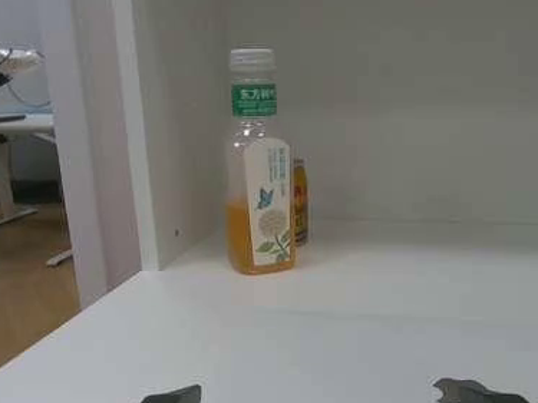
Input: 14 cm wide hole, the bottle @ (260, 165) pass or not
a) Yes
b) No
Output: a
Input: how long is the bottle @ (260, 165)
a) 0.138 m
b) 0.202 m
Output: b
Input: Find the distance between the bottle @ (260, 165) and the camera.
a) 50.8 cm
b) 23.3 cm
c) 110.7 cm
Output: a
